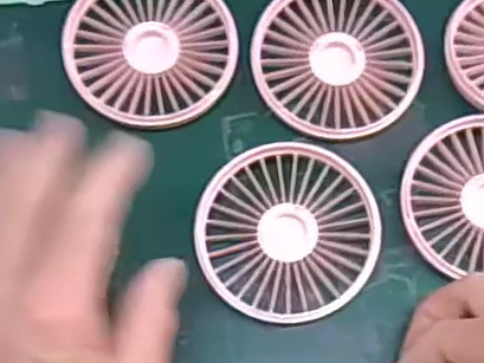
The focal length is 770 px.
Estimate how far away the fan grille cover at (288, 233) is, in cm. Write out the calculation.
Opposite edges: (193, 233), (382, 233)
Actual size: about 9.3 cm
Size in pixels = 382 - 193 = 189 px
Depth = focal length * actual size / size in pixels = 770 * 9.3 / 189 = 37.9 cm
